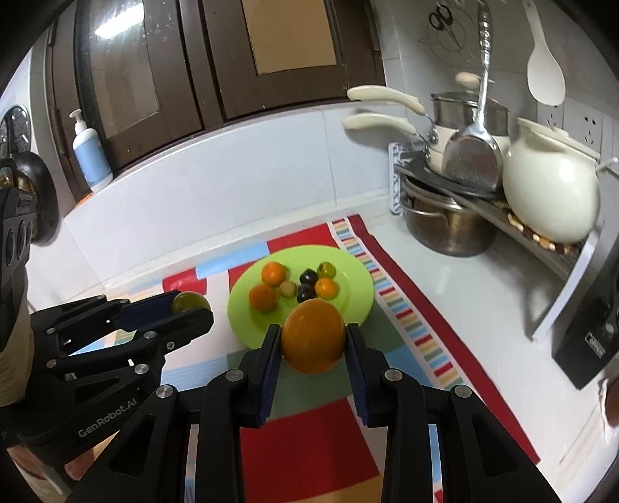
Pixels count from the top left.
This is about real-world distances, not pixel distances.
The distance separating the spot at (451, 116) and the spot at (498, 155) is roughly 10.3 cm.
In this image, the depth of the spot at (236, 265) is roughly 44.8 cm.
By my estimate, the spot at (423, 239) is 40.2 cm from the camera.
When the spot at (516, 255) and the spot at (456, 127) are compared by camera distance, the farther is the spot at (516, 255).
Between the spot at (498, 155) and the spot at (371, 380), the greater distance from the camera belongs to the spot at (498, 155).
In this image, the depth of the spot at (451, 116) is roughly 27.5 cm.
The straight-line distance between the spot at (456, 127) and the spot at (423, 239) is 21.0 cm.
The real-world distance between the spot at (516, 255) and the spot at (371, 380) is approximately 47.6 cm.
